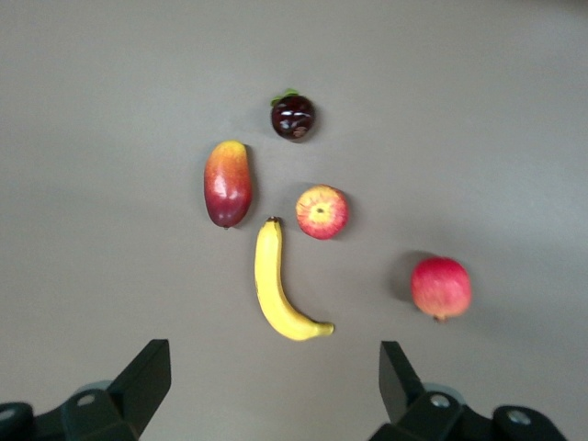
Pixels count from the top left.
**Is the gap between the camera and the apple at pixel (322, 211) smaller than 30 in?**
yep

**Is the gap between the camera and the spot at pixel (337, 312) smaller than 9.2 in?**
nope

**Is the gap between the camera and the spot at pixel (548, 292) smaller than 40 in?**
yep

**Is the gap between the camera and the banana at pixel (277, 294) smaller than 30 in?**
yep

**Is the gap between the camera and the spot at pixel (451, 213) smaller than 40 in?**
yep

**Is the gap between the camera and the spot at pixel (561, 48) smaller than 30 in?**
yep

